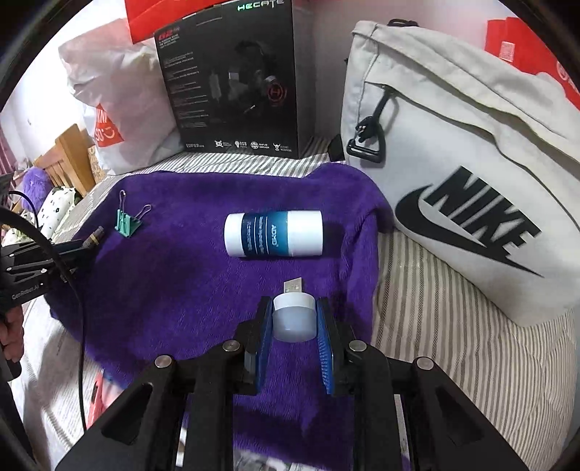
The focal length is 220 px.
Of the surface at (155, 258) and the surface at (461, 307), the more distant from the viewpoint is the surface at (155, 258).
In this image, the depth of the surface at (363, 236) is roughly 16.2 cm.
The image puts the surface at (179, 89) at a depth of 23.5 cm.
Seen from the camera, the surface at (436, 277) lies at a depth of 17.0 cm.
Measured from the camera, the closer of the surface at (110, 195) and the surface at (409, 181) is the surface at (409, 181).
